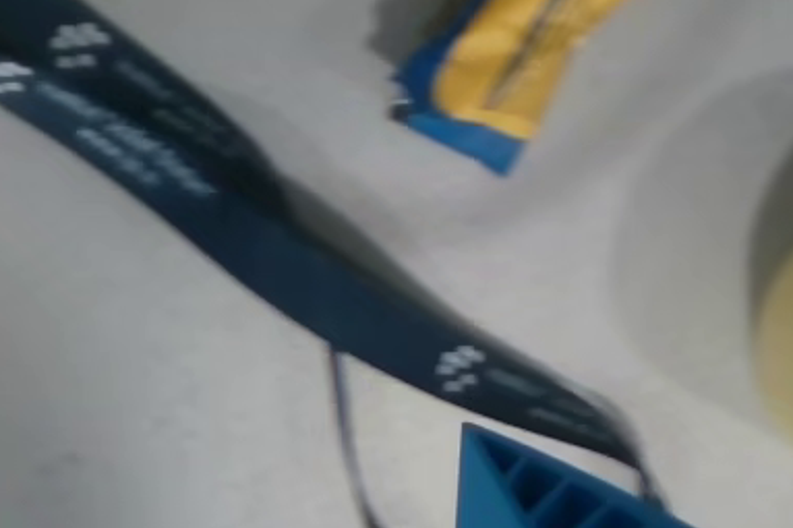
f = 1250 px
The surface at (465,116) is 2.8 centimetres above the tabletop.
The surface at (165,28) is 0.0 centimetres above the tabletop.
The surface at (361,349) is 1.6 centimetres above the tabletop.
